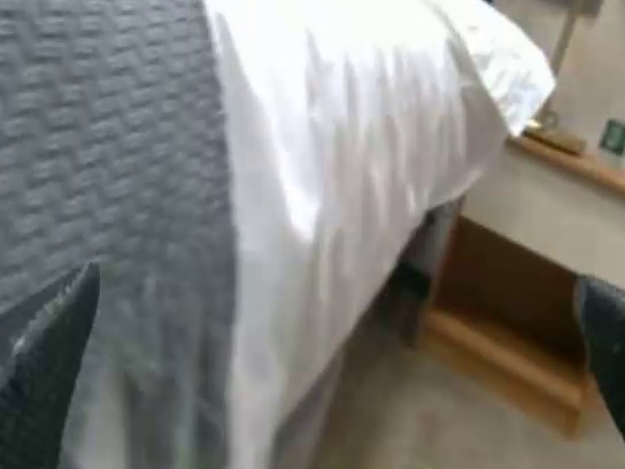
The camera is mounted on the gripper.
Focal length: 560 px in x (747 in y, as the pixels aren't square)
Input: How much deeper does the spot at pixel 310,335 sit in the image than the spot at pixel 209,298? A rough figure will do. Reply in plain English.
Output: By about 15 cm.
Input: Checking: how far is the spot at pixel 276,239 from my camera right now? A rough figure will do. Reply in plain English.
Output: Its depth is about 26 cm.
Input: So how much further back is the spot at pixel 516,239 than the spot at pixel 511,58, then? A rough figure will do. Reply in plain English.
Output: That's about 25 cm.
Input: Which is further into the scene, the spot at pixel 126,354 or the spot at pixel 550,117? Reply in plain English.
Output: The spot at pixel 550,117, I'd say.
